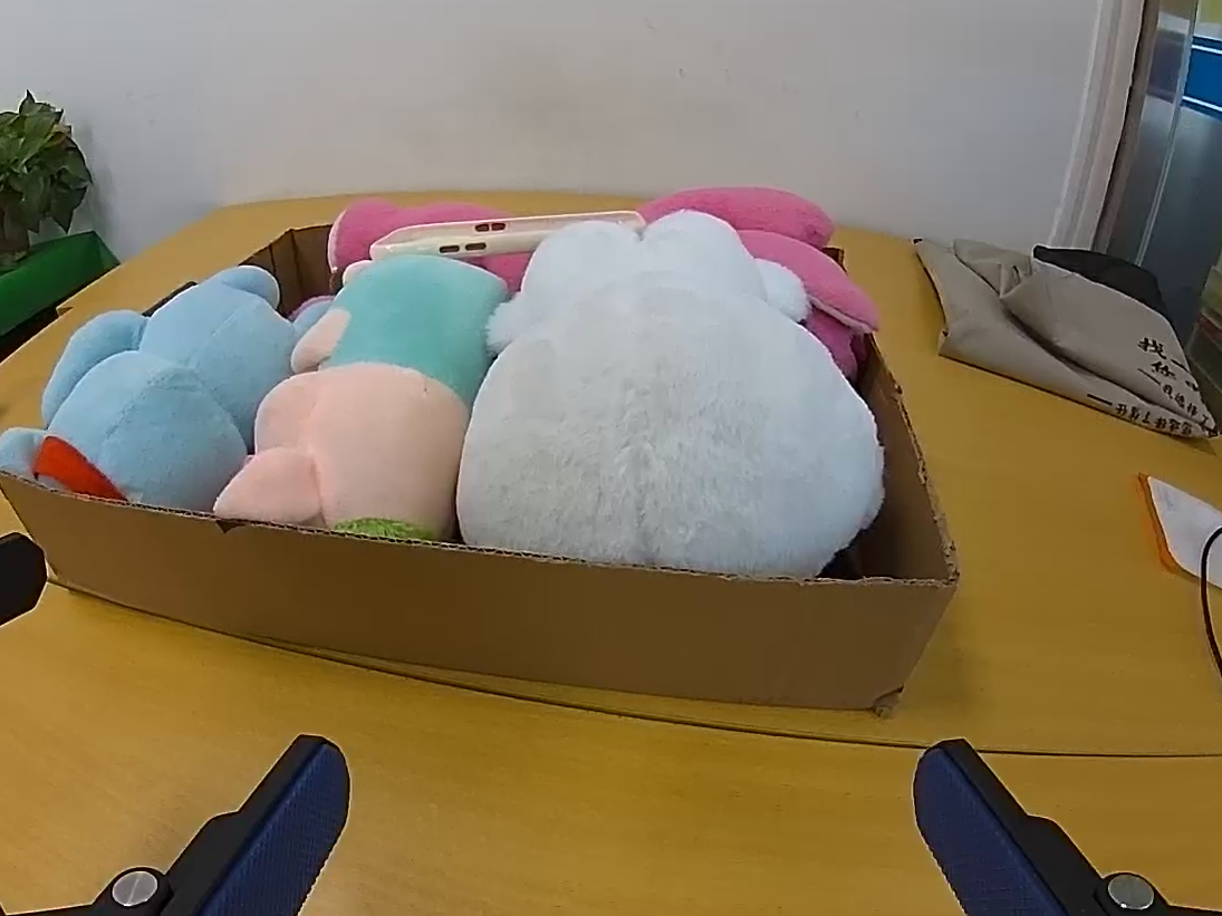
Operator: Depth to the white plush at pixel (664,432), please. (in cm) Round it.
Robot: Around 21 centimetres.
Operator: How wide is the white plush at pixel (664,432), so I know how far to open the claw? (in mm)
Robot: I'd put it at 140 millimetres.
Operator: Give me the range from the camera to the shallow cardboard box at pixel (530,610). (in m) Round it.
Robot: Maybe 0.24 metres.
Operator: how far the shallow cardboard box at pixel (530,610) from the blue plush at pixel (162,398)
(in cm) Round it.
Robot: Roughly 20 centimetres in a straight line.
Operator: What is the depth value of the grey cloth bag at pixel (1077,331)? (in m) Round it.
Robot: It's about 0.53 metres away.
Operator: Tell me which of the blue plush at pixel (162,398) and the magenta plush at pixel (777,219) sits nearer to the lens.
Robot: It looks like the blue plush is nearer.
